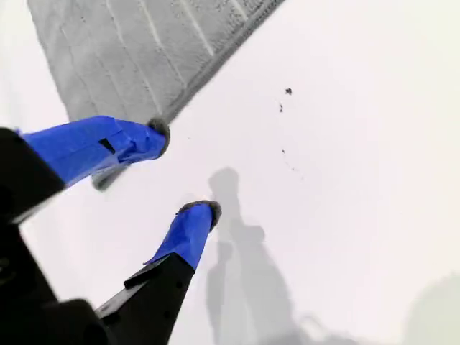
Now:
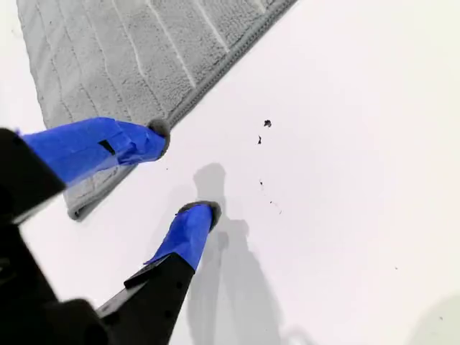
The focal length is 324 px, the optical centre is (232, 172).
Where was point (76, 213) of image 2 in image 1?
[99, 183]
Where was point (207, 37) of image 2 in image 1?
[225, 4]
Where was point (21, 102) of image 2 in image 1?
[31, 72]
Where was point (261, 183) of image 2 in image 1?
[283, 151]
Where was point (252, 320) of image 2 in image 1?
[275, 273]
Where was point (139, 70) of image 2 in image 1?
[155, 38]
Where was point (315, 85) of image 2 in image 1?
[335, 53]
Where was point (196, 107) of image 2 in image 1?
[215, 76]
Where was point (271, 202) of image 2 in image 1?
[293, 169]
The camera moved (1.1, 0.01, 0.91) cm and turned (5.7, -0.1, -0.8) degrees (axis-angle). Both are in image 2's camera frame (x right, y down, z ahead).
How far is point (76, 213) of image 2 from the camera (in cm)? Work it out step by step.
In image 1: (99, 183)
Lens distortion: small
With the camera's turn undone = (99, 183) rotated by (-5.7, 0.1, 0.8) degrees = (98, 214)
Disparity in x = 98 - 76 = 22 px
Pixels from centre = 98 - 232 = -134 px
Depth = (focal length * move right - pixels from centre * move ahead) / disparity = (324 * 1.1 - (-134) * 0.91) / 22 = (356.4 - (-121.94)) / 22 = 478.34 / 22 = 21.7 cm
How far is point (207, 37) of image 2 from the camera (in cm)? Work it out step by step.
In image 1: (225, 4)
Lens distortion: small
With the camera's turn undone = (225, 4) rotated by (-5.7, 0.1, 0.8) degrees = (228, 43)
Disparity in x = 228 - 207 = 21 px
Pixels from centre = 228 - 232 = -4 px
Depth = (focal length * move right - pixels from centre * move ahead) / disparity = (324 * 1.1 - (-4) * 0.91) / 21 = (356.4 - (-3.64)) / 21 = 360.04 / 21 = 17.1 cm
